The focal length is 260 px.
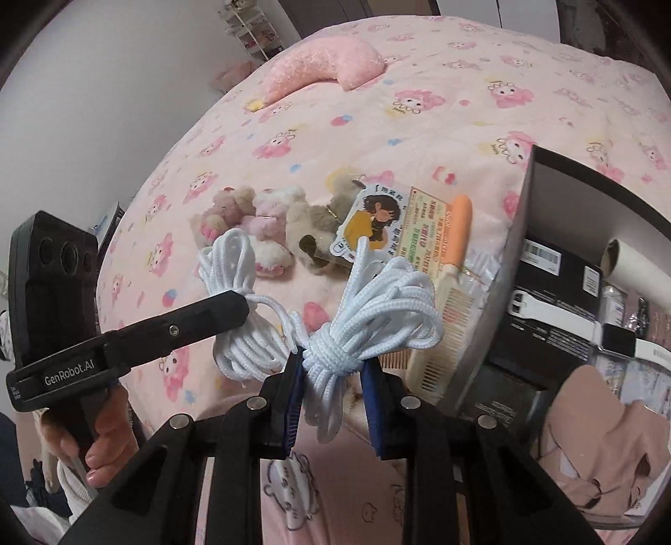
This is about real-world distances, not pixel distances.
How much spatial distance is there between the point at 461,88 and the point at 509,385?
45.8 centimetres

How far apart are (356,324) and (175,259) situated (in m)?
0.415

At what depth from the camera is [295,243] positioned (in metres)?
0.274

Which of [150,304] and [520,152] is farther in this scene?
[150,304]

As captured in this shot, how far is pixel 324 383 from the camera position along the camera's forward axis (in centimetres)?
10.5

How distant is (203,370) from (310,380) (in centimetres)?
25.7

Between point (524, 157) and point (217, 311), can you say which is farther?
point (524, 157)

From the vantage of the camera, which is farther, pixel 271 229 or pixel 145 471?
pixel 271 229

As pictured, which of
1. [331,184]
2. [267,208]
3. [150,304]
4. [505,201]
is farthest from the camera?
[150,304]

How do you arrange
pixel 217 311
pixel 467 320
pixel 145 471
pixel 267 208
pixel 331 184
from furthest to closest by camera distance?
1. pixel 331 184
2. pixel 267 208
3. pixel 467 320
4. pixel 217 311
5. pixel 145 471

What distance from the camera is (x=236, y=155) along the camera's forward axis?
18.24 inches

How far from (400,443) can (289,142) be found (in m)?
0.463

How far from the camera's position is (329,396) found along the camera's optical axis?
10.7cm

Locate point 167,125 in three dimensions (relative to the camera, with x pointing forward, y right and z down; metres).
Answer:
(1.392, -1.256, -1.233)

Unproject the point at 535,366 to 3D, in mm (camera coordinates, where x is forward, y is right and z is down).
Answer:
(146, 156, 61)

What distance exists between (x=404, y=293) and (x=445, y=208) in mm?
164

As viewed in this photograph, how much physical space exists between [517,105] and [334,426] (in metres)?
0.492

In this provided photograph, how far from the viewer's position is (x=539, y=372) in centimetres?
14.2

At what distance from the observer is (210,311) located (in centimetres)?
13.5

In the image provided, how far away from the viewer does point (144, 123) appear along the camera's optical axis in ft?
4.089

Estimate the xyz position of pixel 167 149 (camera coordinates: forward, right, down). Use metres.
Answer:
(1.490, -1.273, -1.065)

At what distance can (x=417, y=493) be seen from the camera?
41 millimetres

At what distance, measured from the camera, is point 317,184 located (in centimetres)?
34.4
